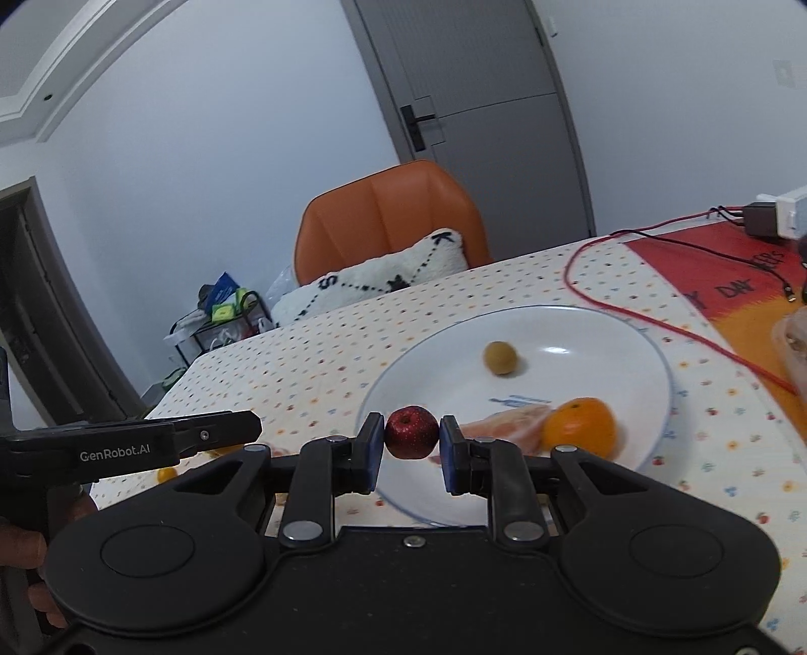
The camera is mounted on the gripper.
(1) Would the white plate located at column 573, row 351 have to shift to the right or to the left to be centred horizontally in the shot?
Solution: left
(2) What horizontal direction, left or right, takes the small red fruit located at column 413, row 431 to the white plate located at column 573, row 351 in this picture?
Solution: right
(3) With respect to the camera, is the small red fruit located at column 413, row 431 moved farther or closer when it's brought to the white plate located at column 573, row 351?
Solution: farther
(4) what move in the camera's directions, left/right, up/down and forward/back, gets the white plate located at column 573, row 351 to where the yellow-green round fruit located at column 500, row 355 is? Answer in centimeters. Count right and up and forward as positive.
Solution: [-5.7, -0.4, +1.3]
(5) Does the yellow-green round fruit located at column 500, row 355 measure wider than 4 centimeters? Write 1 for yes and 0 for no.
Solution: 0
